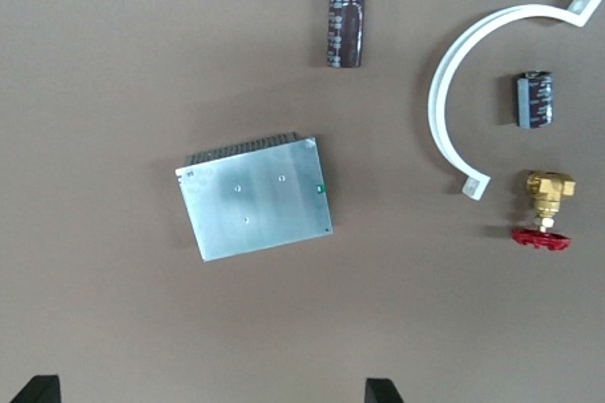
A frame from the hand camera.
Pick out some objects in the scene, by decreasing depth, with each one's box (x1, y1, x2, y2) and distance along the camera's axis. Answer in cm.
brass valve: [527, 172, 576, 233]; 49.6 cm
grey flat panel: [177, 137, 332, 261]; 48.2 cm
black cylindrical capacitor: [516, 70, 553, 129]; 45.7 cm

